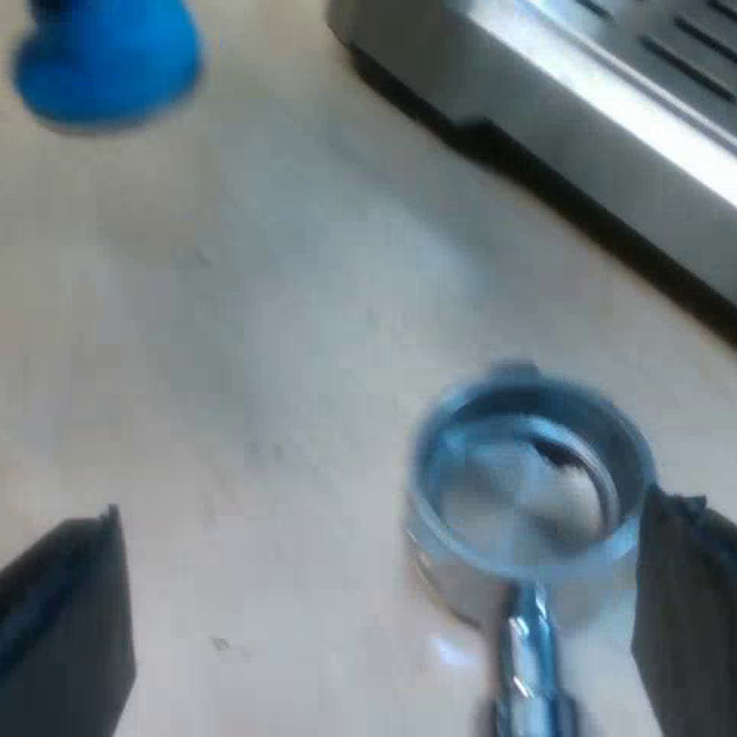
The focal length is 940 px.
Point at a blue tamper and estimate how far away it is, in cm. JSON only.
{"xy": [106, 62], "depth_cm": 23.8}
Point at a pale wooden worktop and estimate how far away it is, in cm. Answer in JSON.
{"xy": [215, 337], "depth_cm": 29.1}
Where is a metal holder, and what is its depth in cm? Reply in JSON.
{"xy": [528, 482], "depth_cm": 26.6}
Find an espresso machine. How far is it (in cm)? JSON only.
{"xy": [644, 108], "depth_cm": 27.3}
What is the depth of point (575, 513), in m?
0.261
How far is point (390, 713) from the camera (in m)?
0.231
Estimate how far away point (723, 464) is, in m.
0.271
